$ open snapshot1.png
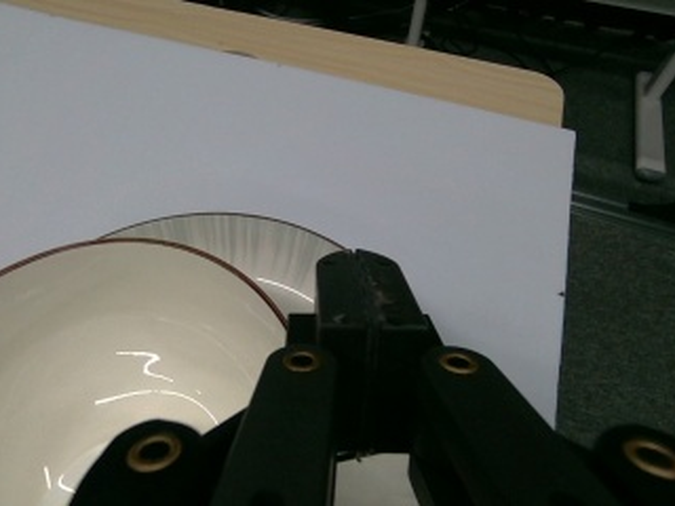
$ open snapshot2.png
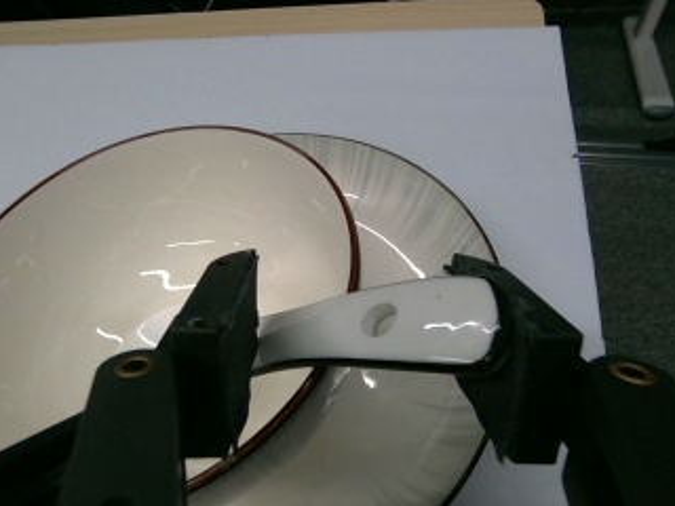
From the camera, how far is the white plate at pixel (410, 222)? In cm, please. about 19.0 cm
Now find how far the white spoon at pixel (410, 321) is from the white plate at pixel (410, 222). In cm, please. about 11.4 cm
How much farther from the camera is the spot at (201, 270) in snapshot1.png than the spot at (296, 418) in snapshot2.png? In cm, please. 4.0 cm
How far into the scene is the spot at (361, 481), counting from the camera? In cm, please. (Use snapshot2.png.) about 13.5 cm
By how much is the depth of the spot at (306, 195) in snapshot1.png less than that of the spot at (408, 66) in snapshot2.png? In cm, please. 4.3 cm
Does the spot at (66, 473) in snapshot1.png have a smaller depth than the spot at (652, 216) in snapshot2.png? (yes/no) yes
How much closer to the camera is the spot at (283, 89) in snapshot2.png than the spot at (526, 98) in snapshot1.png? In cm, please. 5.9 cm
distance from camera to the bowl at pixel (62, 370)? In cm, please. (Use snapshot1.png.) about 14.2 cm
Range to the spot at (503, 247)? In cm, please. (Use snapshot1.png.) about 23.6 cm
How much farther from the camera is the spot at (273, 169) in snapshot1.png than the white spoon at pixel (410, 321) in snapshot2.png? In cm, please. 17.9 cm
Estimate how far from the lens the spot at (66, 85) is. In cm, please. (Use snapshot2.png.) about 33.1 cm
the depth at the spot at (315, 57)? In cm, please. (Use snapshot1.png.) about 36.2 cm
